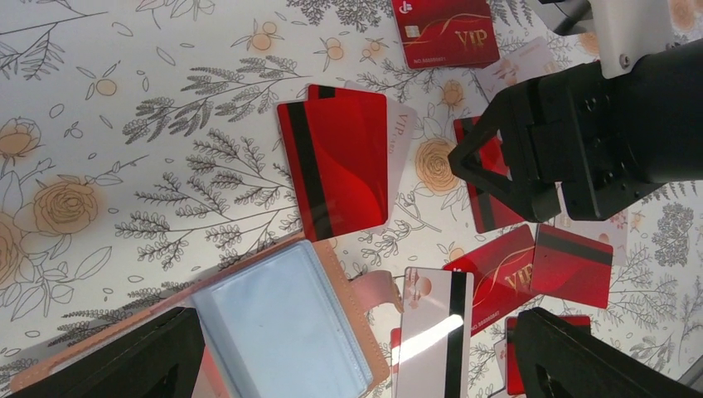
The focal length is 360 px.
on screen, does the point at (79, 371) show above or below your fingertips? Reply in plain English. The point at (79, 371) appears below the fingertips in the shot.
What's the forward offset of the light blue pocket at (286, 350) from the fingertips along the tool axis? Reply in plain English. 70 mm along the approach axis.
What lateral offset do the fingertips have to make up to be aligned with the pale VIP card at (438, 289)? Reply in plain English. From here, 54 mm right.
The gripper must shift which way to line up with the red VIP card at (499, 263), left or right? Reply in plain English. That's right.
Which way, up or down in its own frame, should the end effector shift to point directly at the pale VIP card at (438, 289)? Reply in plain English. Move the gripper down.
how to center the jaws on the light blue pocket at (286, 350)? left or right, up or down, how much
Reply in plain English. You'd go 39 mm left and 87 mm down.
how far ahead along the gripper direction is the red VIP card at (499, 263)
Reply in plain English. 148 mm more.
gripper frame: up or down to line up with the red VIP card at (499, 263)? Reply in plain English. You'd move down.
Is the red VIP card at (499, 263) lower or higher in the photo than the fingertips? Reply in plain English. The red VIP card at (499, 263) is higher in the photo.
